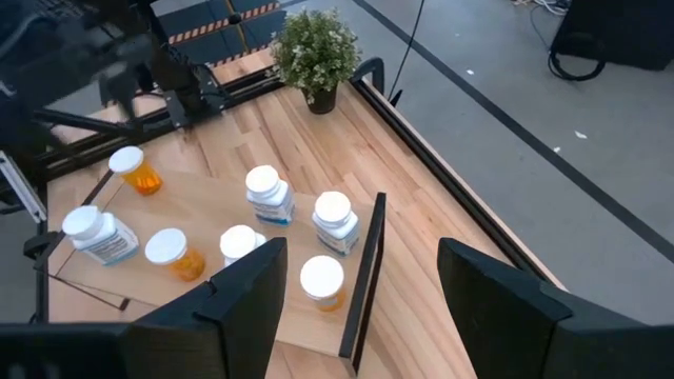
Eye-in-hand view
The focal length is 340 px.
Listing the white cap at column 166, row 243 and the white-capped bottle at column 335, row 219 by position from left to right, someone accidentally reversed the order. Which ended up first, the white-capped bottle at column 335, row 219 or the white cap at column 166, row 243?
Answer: the white-capped bottle
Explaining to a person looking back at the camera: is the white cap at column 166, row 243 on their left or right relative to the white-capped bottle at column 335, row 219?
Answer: right
